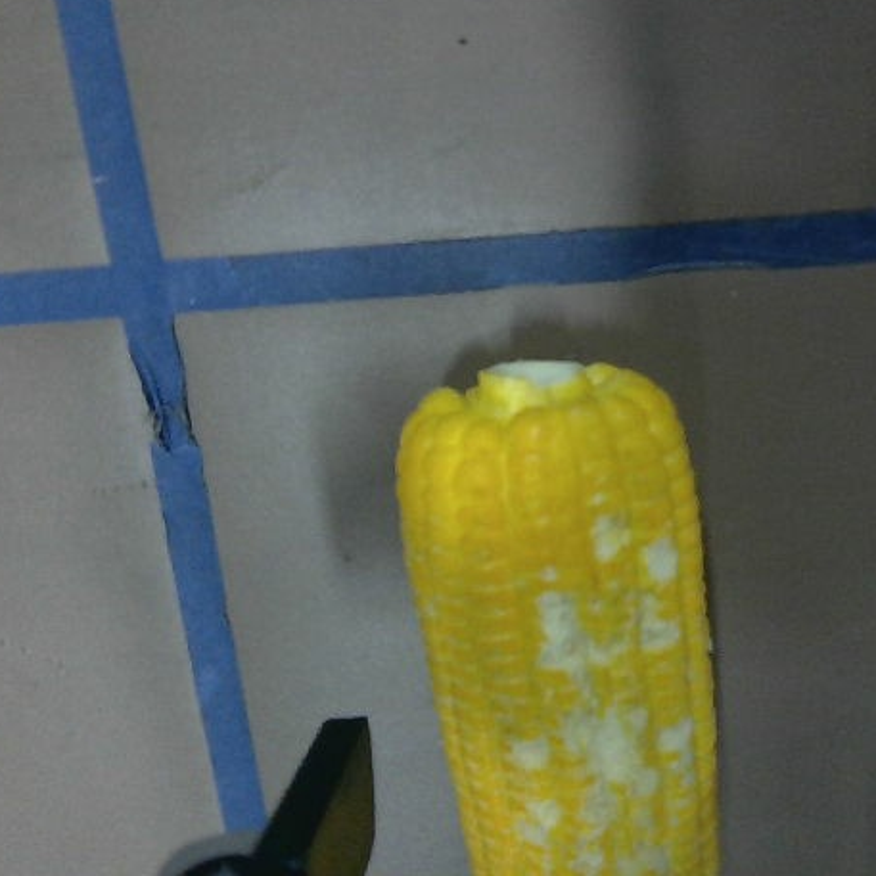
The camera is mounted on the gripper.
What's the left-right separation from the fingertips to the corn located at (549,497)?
1.4 cm left or so.
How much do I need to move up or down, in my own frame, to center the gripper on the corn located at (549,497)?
4.9 cm up in the wrist view.
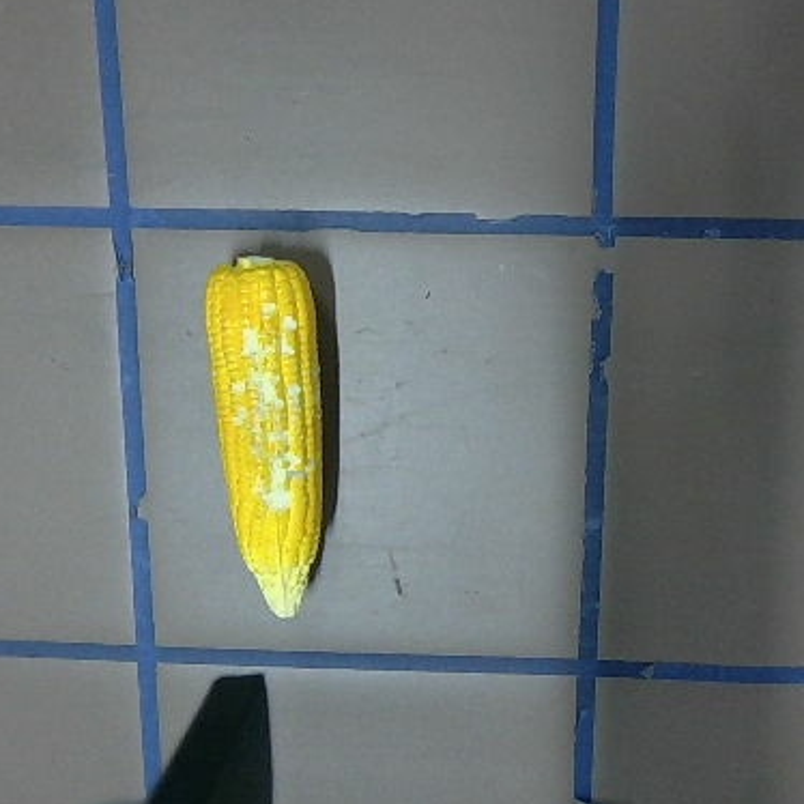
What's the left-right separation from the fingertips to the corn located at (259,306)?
11.8 cm left or so.
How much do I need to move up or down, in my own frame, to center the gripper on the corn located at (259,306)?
3.8 cm up in the wrist view.
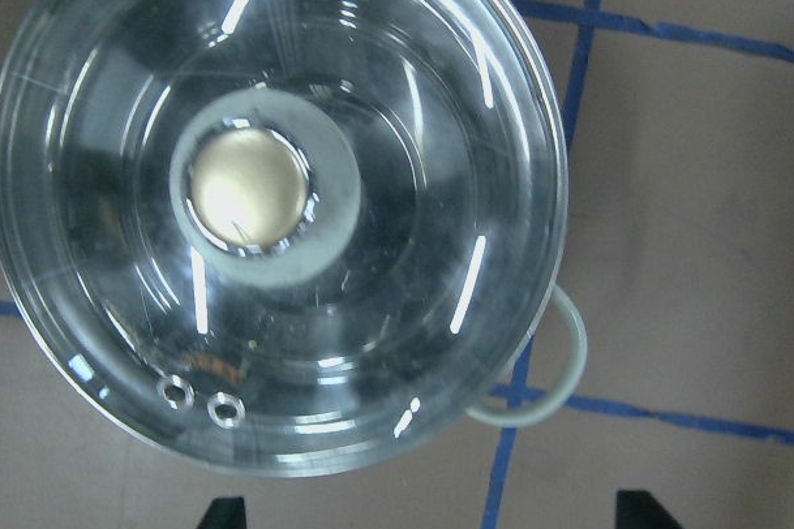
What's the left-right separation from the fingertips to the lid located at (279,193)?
4.5 cm left or so.
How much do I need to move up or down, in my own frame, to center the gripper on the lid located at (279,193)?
8.4 cm up in the wrist view.
